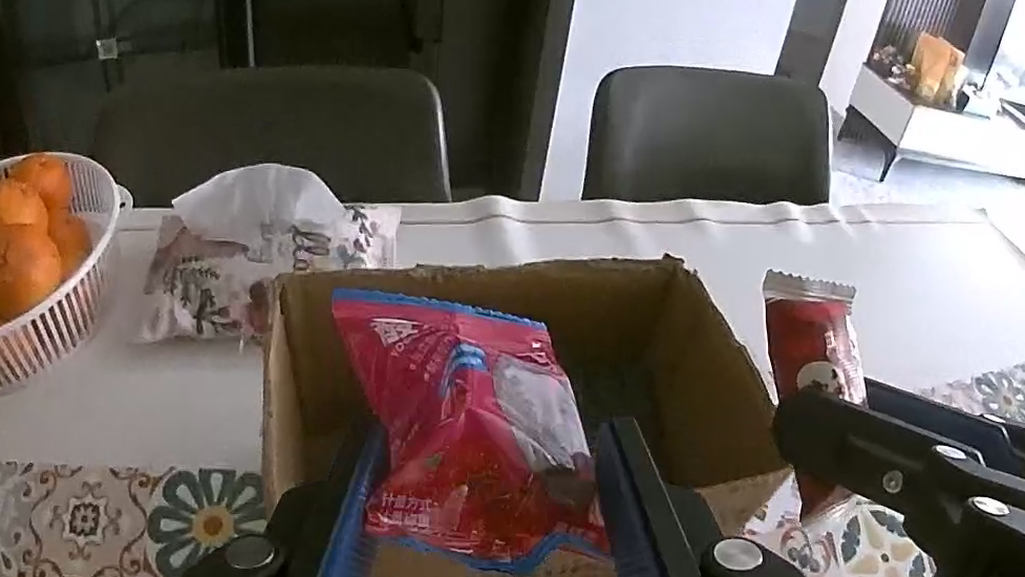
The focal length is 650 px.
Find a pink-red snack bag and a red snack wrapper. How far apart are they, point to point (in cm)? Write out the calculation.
Pink-red snack bag: pixel (490, 464), depth: about 10.8 cm
Red snack wrapper: pixel (811, 350), depth: about 14.5 cm
Offset across the image: about 8.0 cm
Depth offset = 14.5 - 10.8 = 3.7 cm
Total distance = sqrt(offset across the image^2 + depth offset^2) = sqrt(8.0^2 + 3.7^2) = 8.8 cm
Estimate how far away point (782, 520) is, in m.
0.406
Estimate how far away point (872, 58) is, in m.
2.403
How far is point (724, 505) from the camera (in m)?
0.264
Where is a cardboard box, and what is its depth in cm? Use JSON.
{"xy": [642, 341], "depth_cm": 40.5}
